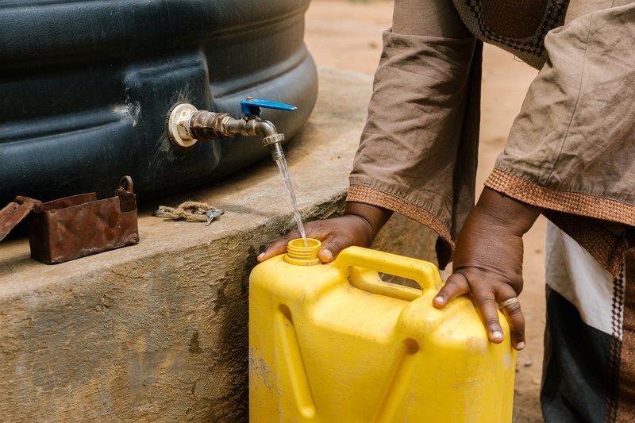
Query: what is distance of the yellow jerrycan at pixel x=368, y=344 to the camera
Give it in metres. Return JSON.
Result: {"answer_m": 1.34}
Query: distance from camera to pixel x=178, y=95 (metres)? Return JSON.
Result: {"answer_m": 1.55}
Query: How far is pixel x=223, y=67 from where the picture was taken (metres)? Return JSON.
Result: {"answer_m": 1.65}
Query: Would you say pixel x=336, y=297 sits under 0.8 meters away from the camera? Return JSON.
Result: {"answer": false}
